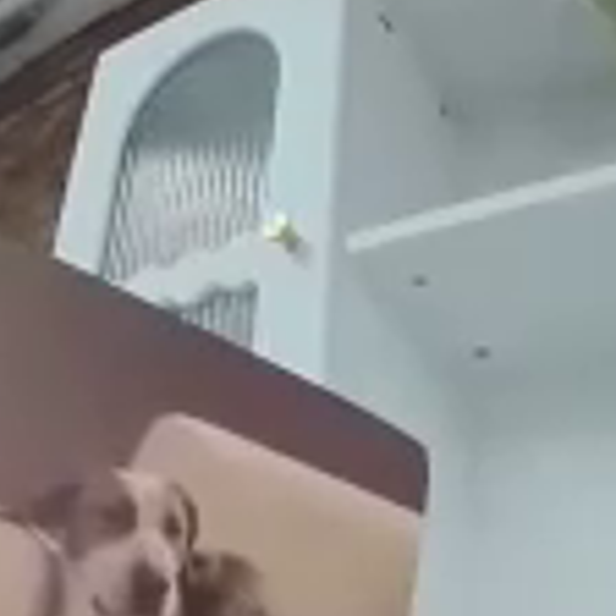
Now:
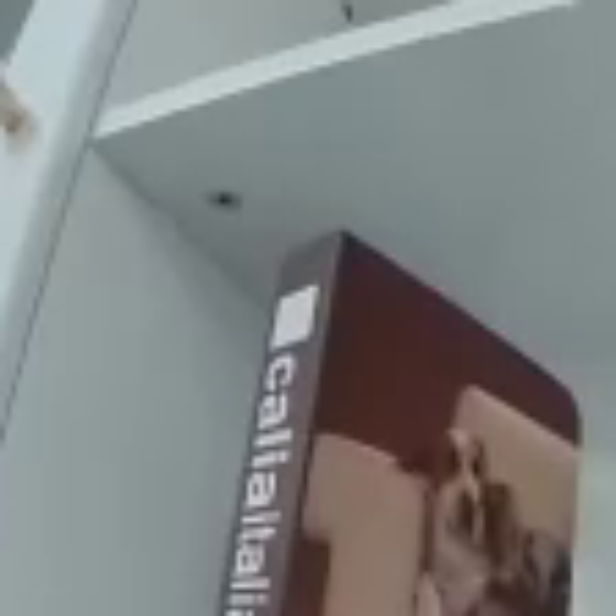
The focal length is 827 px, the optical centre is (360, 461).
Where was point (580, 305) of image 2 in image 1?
out of view
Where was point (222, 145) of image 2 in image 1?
[424, 257]
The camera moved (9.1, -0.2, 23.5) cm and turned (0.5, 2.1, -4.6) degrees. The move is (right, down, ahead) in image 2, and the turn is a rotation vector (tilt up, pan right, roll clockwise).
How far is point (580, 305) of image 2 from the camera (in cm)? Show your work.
In image 1: out of view, so can't triangulate
Depth ≈ 41.3 cm
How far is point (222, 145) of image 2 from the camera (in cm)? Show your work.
In image 1: (424, 257)
Lens distortion: too large to triangulate
Depth ≈ 32.9 cm
